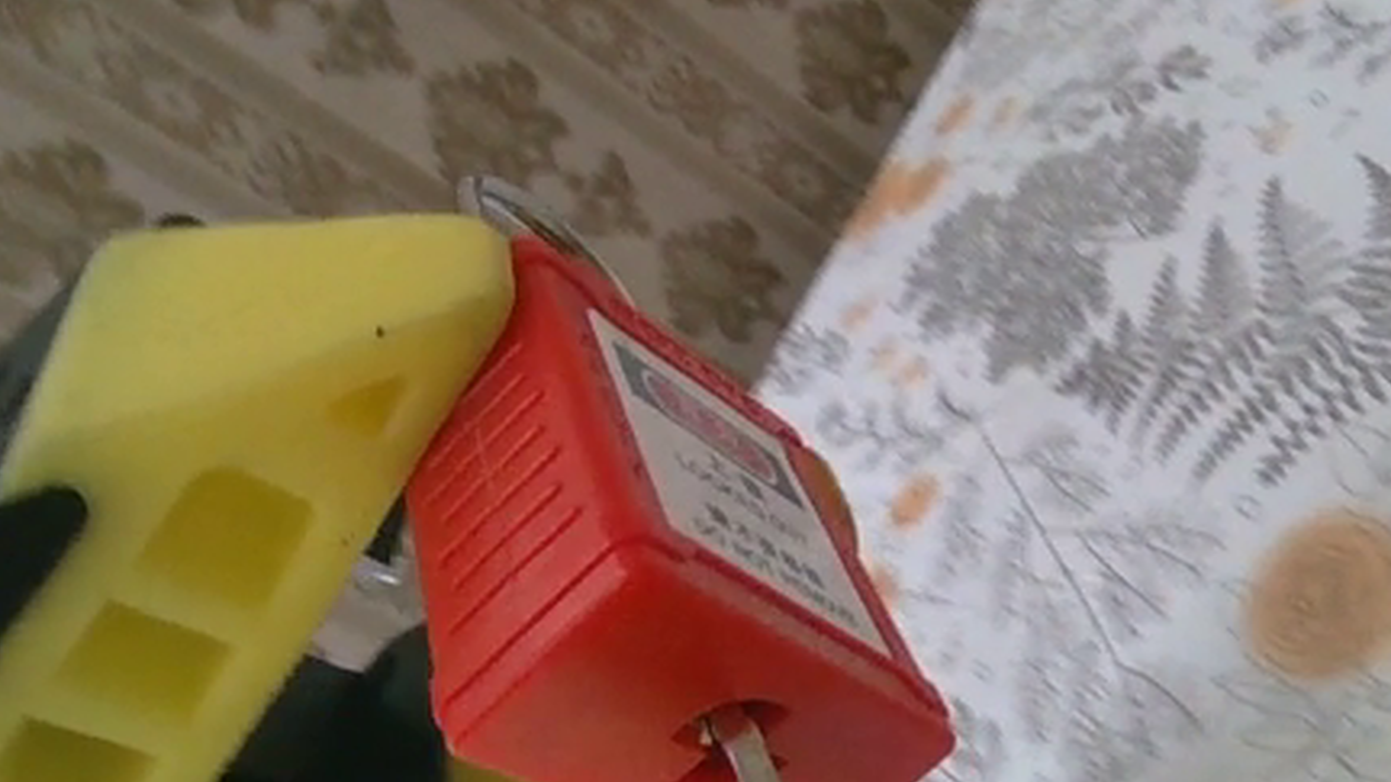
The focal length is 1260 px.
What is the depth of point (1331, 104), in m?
0.356
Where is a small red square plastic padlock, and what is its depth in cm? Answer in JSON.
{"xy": [632, 539], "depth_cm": 8.1}
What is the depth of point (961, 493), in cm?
40.8
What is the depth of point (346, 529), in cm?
10.0
